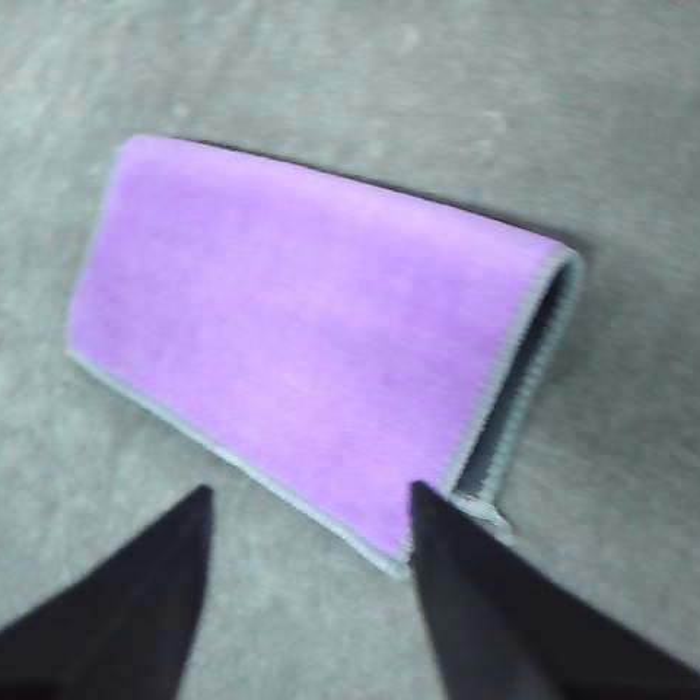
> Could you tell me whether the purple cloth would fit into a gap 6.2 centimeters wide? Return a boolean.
False
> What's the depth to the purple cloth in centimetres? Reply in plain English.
The depth of the purple cloth is 26.9 centimeters.
